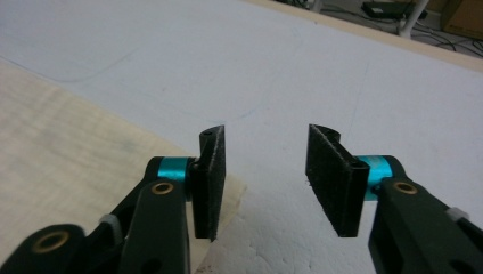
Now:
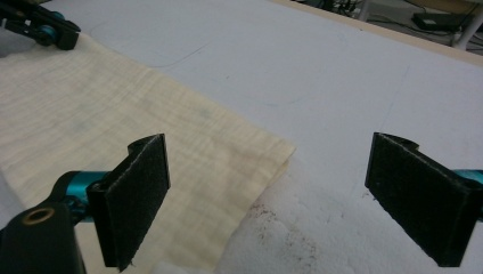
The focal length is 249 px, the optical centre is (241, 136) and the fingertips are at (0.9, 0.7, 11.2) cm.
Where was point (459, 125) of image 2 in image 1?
[426, 127]
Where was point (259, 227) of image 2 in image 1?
out of view
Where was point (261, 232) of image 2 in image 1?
out of view
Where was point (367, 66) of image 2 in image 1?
[325, 65]
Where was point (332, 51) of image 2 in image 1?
[286, 49]
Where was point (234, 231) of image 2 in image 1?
out of view
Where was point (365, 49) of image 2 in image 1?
[321, 45]
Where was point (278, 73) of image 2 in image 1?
[225, 80]
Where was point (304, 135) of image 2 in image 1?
[259, 159]
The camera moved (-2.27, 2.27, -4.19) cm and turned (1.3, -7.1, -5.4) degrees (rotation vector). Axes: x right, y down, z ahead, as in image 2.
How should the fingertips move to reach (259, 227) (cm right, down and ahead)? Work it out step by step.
Match in image 1: out of view, so can't triangulate
Depth by eye: about 15.2 cm
Right of the camera = (x - centre x) * depth / focal length = (259 - 241) * 15.2 / 249 = 1.1 cm
Down from the camera = (y - centre y) * depth / focal length = (227 - 136) * 15.2 / 249 = 5.6 cm
Offset = (right, down, depth) - fingertips = (1.1, 5.6, 15.2) - (0.9, 0.7, 11.2) = (0.2, 4.9, 4.0) cm
Between the fingers? no
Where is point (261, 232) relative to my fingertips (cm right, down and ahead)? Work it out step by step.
Match in image 1: out of view, so can't triangulate
Depth by eye: about 15.0 cm
Right of the camera = (x - centre x) * depth / focal length = (261 - 241) * 15.0 / 249 = 1.2 cm
Down from the camera = (y - centre y) * depth / focal length = (232 - 136) * 15.0 / 249 = 5.8 cm
Offset = (right, down, depth) - fingertips = (1.2, 5.8, 15.0) - (0.9, 0.7, 11.2) = (0.3, 5.1, 3.8) cm
Between the fingers? no
